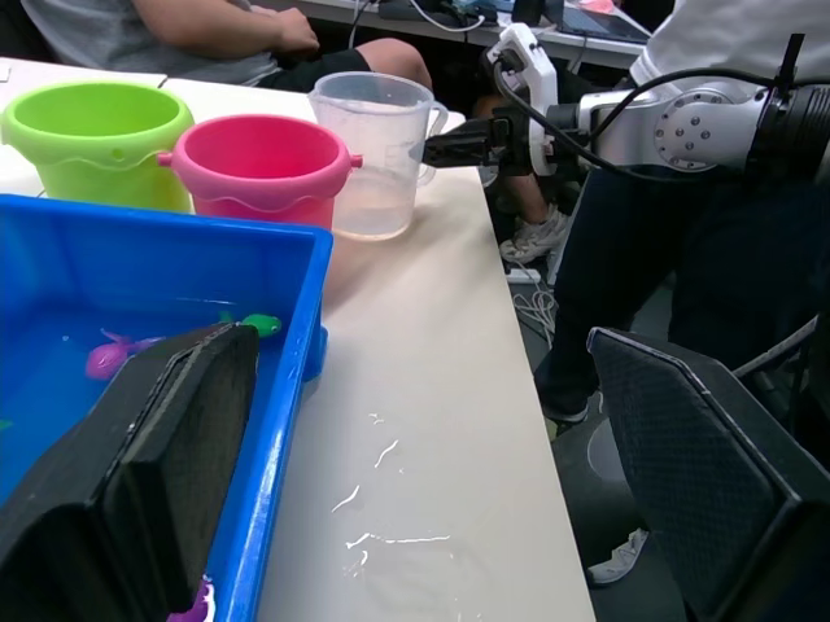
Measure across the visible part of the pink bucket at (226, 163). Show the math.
True size ≈ 12.0 cm
Opposite edges: (158, 156), (346, 177)
Apparent size = √((346 - 158)² + (177 - 156)²) = 189 px
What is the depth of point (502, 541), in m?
0.246
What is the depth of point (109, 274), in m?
0.291
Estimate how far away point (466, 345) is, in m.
0.349
